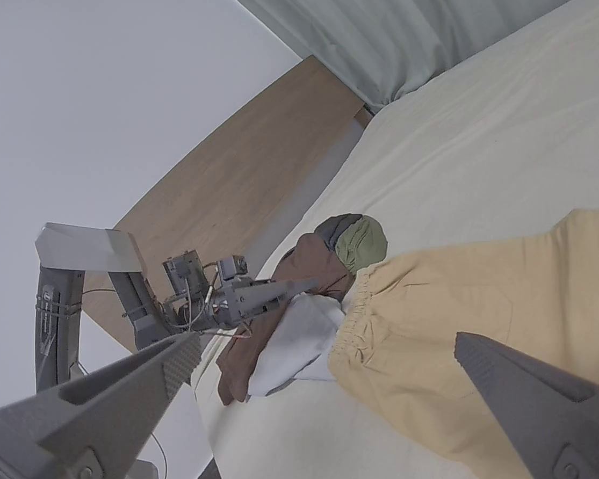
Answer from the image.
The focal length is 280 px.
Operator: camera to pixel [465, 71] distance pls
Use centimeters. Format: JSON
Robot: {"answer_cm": 77.3}
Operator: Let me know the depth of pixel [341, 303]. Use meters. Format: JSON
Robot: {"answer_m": 0.520}
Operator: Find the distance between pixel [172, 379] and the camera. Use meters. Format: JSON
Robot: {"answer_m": 0.082}
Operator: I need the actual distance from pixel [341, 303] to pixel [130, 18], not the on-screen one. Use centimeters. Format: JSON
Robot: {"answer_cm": 150.5}
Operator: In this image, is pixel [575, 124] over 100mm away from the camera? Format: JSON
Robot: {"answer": true}
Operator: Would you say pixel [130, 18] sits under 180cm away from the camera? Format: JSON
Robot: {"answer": true}
